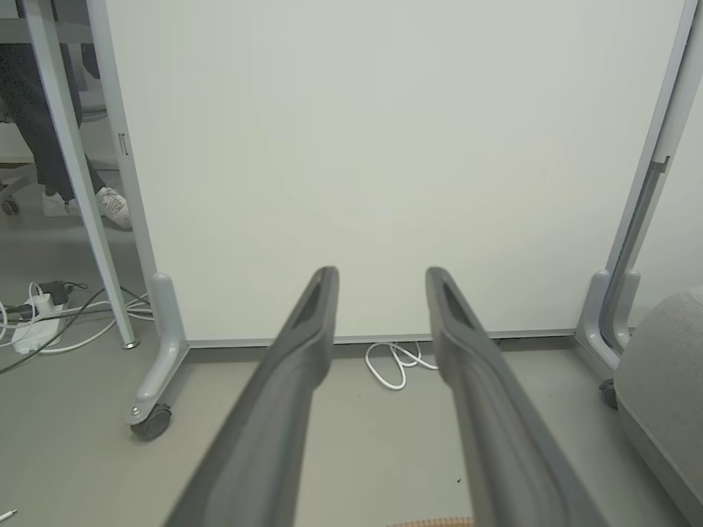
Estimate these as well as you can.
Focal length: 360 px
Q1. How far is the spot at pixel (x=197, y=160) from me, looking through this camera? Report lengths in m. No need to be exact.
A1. approximately 0.67 m

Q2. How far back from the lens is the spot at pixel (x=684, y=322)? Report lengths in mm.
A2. approximately 481 mm

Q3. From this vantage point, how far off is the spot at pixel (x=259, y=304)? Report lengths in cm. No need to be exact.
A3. approximately 80 cm

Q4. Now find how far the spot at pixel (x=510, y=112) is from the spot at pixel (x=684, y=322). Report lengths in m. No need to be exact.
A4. approximately 0.45 m

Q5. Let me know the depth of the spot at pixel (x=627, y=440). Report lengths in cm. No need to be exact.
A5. approximately 65 cm

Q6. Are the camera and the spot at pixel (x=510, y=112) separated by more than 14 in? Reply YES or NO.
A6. YES

